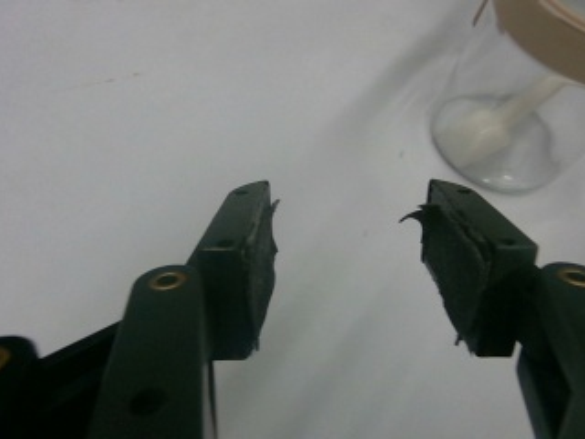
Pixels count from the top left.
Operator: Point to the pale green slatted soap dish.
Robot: I can't tell, because I don't see any pale green slatted soap dish.
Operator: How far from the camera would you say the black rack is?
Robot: I can't answer that: there isn't a black rack in the photo.
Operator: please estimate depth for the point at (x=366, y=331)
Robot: Around 17.0cm.
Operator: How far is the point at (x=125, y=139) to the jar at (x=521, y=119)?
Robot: Approximately 20.0cm.
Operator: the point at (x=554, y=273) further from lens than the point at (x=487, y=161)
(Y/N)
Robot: N
